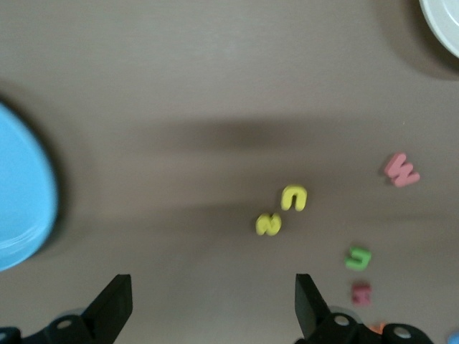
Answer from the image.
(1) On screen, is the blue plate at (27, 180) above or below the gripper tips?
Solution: above
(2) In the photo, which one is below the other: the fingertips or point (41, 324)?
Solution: point (41, 324)
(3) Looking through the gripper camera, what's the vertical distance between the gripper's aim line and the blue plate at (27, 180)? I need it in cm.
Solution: up 4.7 centimeters
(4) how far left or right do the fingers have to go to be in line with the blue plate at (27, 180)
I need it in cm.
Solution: left 18.8 centimeters
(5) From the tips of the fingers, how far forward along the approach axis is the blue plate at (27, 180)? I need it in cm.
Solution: approx. 10.8 centimeters
